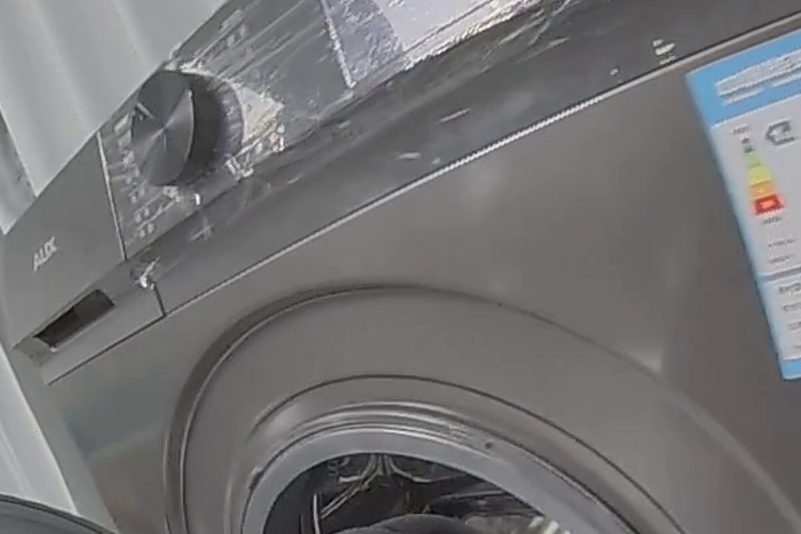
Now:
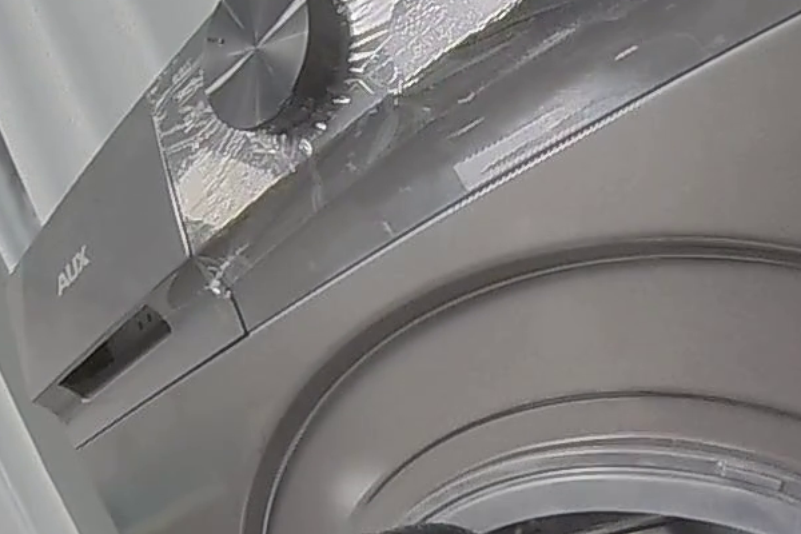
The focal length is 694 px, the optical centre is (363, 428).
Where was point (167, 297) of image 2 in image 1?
[111, 284]
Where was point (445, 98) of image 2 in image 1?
[280, 178]
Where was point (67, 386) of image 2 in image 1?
[40, 338]
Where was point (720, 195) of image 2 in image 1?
[441, 258]
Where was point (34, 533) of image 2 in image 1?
[8, 446]
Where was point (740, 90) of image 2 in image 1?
[451, 192]
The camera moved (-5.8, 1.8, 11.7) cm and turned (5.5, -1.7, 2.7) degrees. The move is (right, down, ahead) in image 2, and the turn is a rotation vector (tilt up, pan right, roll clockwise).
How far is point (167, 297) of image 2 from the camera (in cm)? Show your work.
Same point in image 1: (111, 284)
Lens distortion: too large to triangulate
Depth ≈ 30.8 cm
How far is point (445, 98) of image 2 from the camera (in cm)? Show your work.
Same point in image 1: (280, 178)
Lens distortion: too large to triangulate
Depth ≈ 20.0 cm
